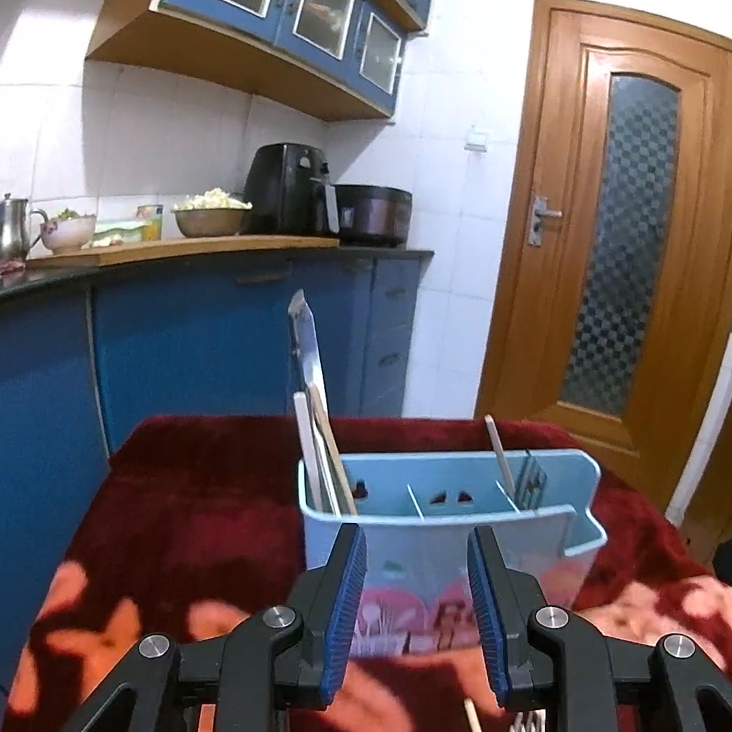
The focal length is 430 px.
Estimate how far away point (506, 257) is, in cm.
137.7
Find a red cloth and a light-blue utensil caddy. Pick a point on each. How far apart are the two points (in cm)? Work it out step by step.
Red cloth: at (188, 540), depth ≈ 28.9 cm
Light-blue utensil caddy: at (423, 503), depth ≈ 26.8 cm
Difference across the image ≈ 18.9 cm
Depth difference = 28.9 − 26.8 = 2.1 cm
Straight-line distance = √(difference across the image² + depth difference²) = √(18.9² + 2.1²) = 19.0 cm
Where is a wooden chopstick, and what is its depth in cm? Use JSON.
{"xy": [469, 707], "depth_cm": 20.0}
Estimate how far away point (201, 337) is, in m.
0.64
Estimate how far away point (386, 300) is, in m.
1.29
